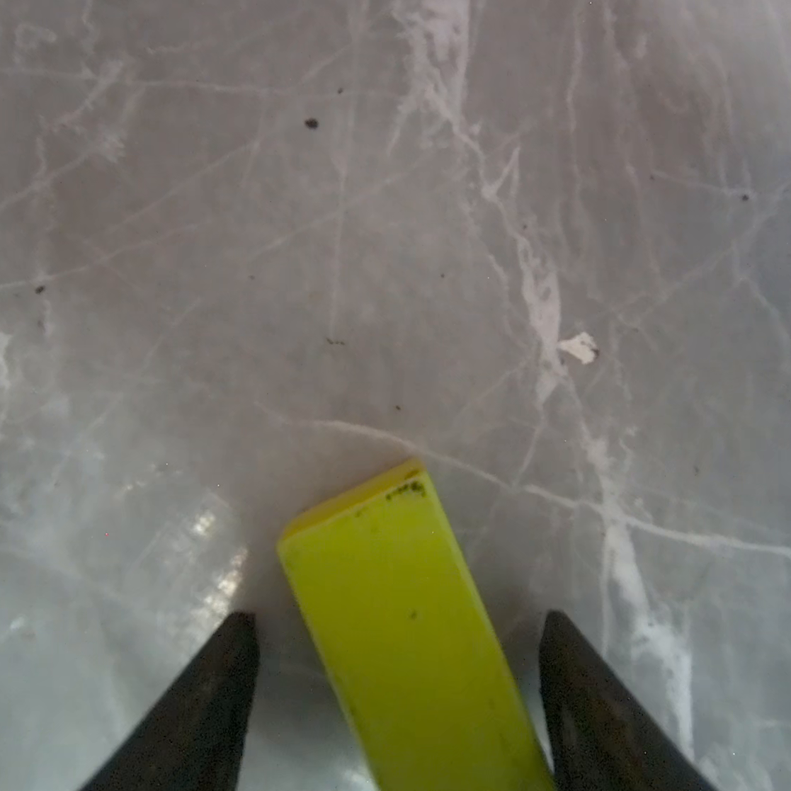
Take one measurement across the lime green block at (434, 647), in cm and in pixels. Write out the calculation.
Physical span ≈ 2.9 cm
Edges: (335, 689), (490, 624)
Apparent span = √((490 - 335)² + (689 - 624)²) = 168 px
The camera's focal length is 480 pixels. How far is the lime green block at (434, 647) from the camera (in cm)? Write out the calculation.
Depth = focal length × physical span / apparent span = 480 × 2.9 / 168 = 8.3 cm
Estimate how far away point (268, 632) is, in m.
0.099
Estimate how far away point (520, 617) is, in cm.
10.0
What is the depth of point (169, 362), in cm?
9.8
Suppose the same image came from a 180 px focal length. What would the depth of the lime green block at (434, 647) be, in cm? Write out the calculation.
Depth = focal length × physical span / apparent span = 180 × 2.9 / 168 = 3.1 cm
